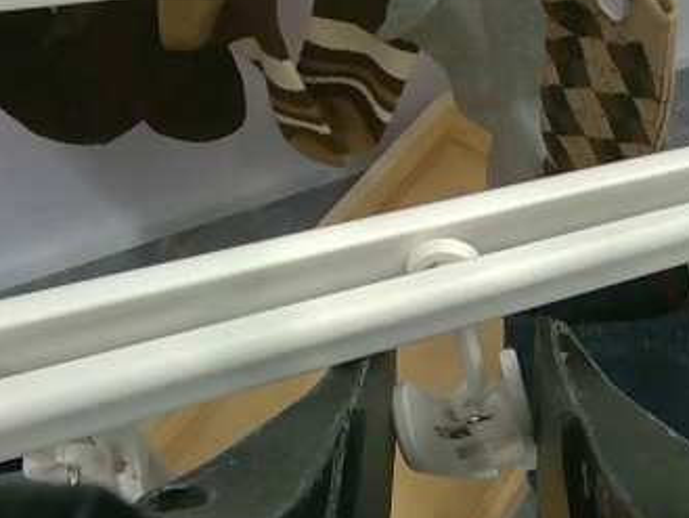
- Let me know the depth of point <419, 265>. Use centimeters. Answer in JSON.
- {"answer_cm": 13.2}
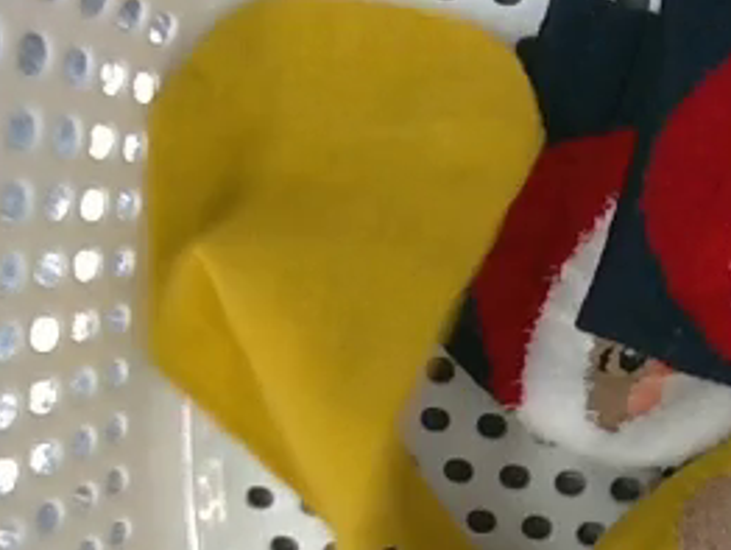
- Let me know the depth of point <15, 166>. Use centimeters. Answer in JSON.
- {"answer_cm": 17.9}
